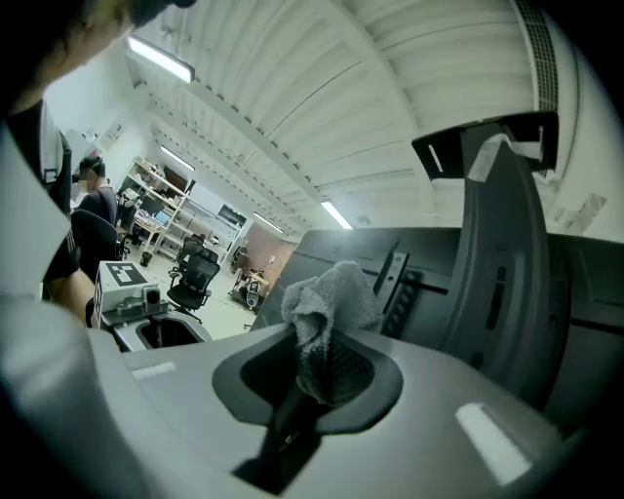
Prompt: How far is the spot at pixel [279, 125] to the spot at pixel [231, 121] (m)? Digits only.
Response: 0.68

Prompt: Who's farther from the camera here, the spot at pixel [361, 157] or the spot at pixel [279, 172]?
Response: spot at pixel [279, 172]

Prompt: How far from the spot at pixel [211, 152] is the spot at pixel [279, 172] (m)? Digits only.
Response: 1.72

Prompt: Determine the distance from the spot at pixel [184, 291] to the spot at pixel [361, 157]. I need it in m. Digits only.
Response: 3.01

Prompt: Relative to the camera, is the spot at pixel [211, 152] farther off than the spot at pixel [448, 239]?
Response: Yes

